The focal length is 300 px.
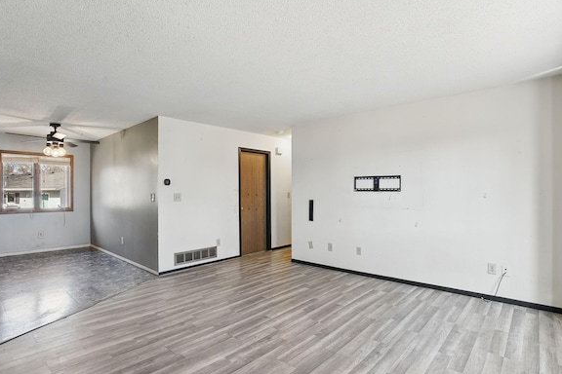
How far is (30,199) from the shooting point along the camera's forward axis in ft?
21.3

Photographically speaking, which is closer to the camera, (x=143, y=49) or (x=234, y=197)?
(x=143, y=49)

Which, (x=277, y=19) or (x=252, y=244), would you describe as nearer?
(x=277, y=19)

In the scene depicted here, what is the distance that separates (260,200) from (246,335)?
3.98 m

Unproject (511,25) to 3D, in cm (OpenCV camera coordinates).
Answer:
(172, -120, 226)

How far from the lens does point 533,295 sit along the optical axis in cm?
331

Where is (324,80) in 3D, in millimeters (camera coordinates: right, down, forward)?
(479, -1178, 3336)

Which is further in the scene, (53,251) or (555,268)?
(53,251)

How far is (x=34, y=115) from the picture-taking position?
183 inches

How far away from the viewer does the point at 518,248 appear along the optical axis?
340cm

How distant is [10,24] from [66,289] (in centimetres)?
332

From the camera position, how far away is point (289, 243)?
7144 millimetres

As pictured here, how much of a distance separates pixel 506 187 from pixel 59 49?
186 inches

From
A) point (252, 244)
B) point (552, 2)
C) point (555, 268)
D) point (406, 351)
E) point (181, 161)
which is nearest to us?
point (552, 2)

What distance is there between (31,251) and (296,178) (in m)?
5.91

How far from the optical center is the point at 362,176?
15.4 feet

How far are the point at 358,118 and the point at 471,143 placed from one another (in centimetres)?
163

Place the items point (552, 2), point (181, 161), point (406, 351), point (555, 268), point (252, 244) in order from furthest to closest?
point (252, 244), point (181, 161), point (555, 268), point (406, 351), point (552, 2)

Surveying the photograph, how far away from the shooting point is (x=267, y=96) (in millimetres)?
3880

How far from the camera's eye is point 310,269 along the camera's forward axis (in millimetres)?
5059

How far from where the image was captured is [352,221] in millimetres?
4808

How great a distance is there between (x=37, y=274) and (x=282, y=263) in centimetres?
401

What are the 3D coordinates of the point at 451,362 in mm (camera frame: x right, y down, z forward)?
(1308, 1354, 2264)
